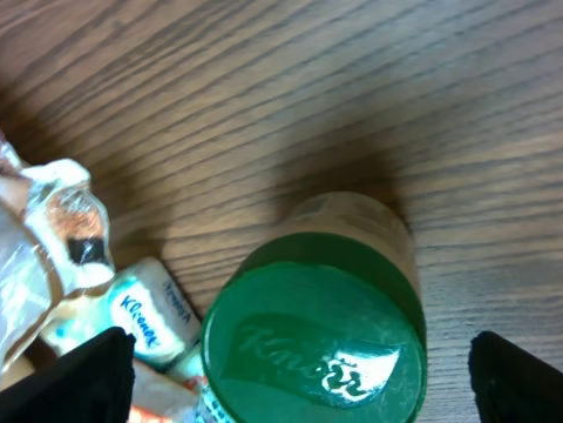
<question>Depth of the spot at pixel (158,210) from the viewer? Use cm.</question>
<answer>20.6</answer>
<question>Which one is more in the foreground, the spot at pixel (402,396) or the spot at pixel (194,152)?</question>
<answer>spot at pixel (402,396)</answer>
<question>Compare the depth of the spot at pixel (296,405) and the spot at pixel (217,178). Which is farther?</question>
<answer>spot at pixel (217,178)</answer>
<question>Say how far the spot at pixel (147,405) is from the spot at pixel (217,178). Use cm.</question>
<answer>10.7</answer>
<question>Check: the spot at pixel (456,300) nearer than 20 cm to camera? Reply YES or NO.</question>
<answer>YES</answer>
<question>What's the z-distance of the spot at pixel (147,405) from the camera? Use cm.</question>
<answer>17.1</answer>
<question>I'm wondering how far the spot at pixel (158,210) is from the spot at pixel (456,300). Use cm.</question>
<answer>15.6</answer>
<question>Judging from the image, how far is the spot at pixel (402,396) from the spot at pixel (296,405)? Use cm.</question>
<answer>2.9</answer>
